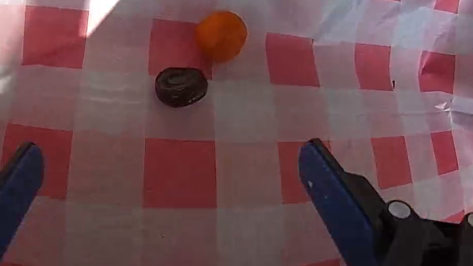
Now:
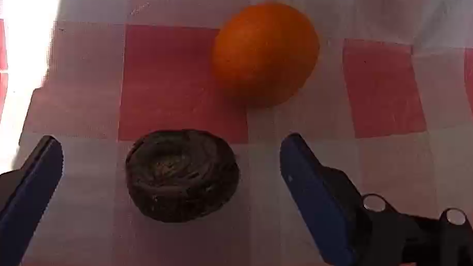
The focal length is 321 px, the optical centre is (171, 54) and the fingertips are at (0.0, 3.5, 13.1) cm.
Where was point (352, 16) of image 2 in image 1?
[271, 20]
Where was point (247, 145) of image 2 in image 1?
[212, 80]
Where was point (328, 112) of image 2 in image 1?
[255, 68]
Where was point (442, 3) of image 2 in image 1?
[332, 15]
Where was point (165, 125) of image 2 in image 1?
[172, 66]
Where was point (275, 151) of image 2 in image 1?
[226, 84]
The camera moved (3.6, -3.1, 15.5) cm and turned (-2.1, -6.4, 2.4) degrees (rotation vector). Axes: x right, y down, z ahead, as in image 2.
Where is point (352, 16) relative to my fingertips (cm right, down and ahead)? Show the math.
Match in image 1: (271, 20)
Lens distortion: too large to triangulate
Depth ≈ 17.2 cm
Right of the camera ≈ 11.0 cm
Down from the camera ≈ -2.3 cm
From the fingertips = (right, down, depth) - fingertips = (11.0, -2.3, 17.2) - (0.0, 3.5, 13.1) = (11.0, -5.8, 4.1) cm
Between the fingers? no
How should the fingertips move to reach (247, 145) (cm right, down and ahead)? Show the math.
Match in image 1: (212, 80)
Lens distortion: small
Without the rotation = (212, 80) rotated by (2.1, 6.4, -2.4) degrees = (250, 66)
Parallax in y = 66 - 145 = -79 px
Pixels from centre = 66 - 54 = 12 px
Depth = (focal length · move down - pixels from centre · move ahead) / parallax = (321 · (-3.1) - 12 · 15.5) / (-79) = (-995.1 - 186) / (-79) = -1181.1 / (-79) = 15.0 cm
Right of the camera ≈ 3.7 cm
Down from the camera ≈ 4.4 cm
From the fingertips = (right, down, depth) - fingertips = (3.7, 4.4, 15.0) - (0.0, 3.5, 13.1) = (3.7, 0.9, 1.9) cm
Between the fingers? maybe
